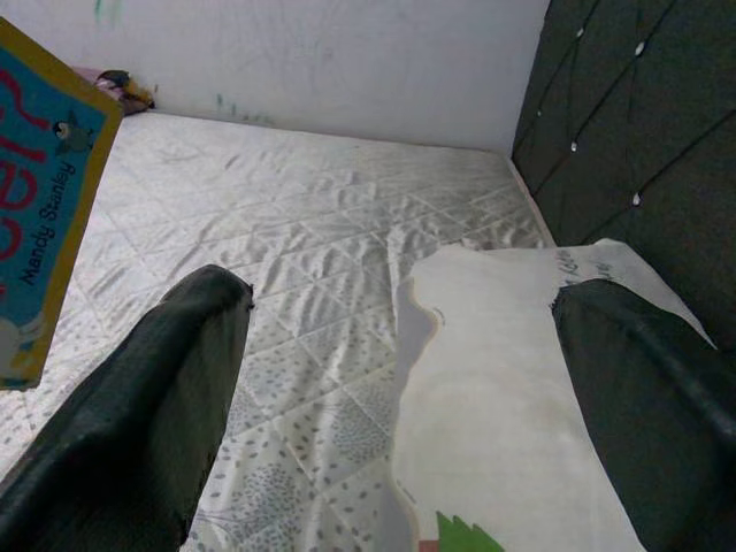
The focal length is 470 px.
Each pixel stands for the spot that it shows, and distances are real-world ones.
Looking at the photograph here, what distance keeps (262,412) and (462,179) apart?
795 millimetres

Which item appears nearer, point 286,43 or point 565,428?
point 565,428

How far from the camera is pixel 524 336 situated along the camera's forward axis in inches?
16.13

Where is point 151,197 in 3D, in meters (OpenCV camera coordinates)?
(-0.427, -0.145, 0.921)

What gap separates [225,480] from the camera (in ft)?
1.463

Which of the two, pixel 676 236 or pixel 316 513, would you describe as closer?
pixel 316 513

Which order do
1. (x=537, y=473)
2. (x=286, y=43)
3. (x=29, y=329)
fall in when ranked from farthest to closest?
(x=286, y=43) → (x=537, y=473) → (x=29, y=329)

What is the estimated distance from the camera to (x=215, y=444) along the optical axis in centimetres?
8.3

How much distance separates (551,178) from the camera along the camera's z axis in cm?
96.4

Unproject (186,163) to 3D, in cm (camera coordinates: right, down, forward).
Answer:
(-41.6, -24.5, 107.4)

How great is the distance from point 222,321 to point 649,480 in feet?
0.239

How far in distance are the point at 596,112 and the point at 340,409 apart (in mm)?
651

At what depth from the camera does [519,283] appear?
0.493 m

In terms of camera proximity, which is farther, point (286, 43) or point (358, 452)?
point (286, 43)

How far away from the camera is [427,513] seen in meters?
0.322

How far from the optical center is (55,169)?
24.8 cm

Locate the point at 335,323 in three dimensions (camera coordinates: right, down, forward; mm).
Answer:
(-45, 74, 654)

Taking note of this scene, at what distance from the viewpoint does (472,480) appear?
32.0cm

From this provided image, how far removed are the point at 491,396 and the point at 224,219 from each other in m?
0.651

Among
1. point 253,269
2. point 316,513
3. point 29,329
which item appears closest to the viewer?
point 29,329

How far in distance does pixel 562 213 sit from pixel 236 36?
0.972 meters

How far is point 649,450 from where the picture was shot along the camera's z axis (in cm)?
7.2

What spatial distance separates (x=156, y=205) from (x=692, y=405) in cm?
95.6
